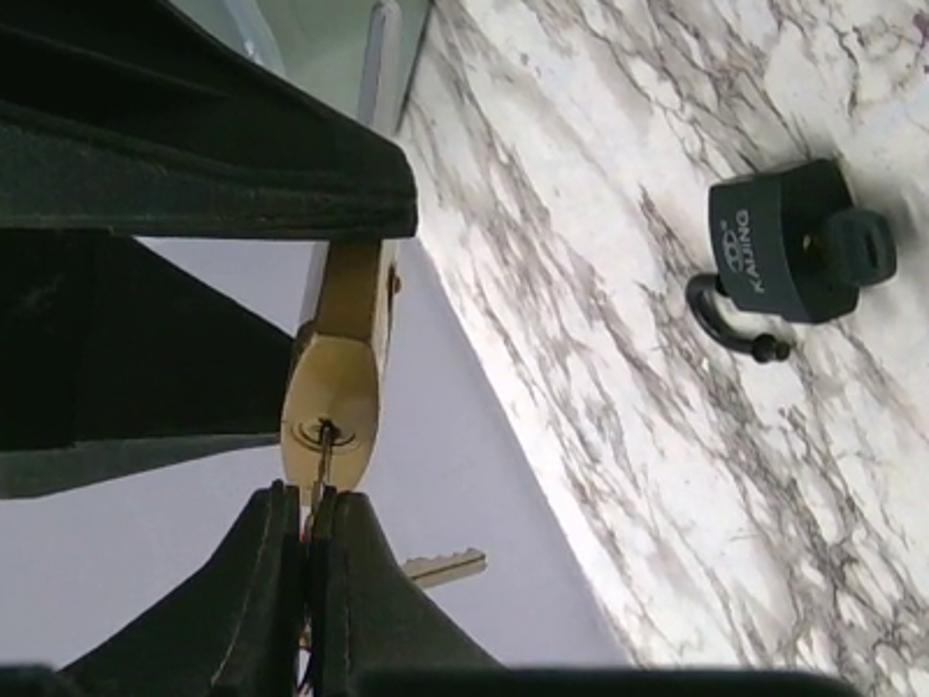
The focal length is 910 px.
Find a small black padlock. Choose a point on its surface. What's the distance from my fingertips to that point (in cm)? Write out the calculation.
Where the fingertips would meet: at (317, 512), depth: about 14.9 cm
Small black padlock: at (797, 252), depth: about 31.5 cm
Ahead = object depth - fingertip depth = 31.5 - 14.9 = 16.6 cm
Right of the fingertips: about 16.0 cm
Down from the fingertips: about -6.9 cm
Straight-line distance = sqrt(ahead^2 + right^2 + down^2) = sqrt(16.6^2 + 16.0^2 + (-6.9)^2) = 24.1 cm
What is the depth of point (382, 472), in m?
0.74
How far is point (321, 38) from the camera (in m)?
0.51
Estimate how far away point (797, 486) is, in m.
0.42
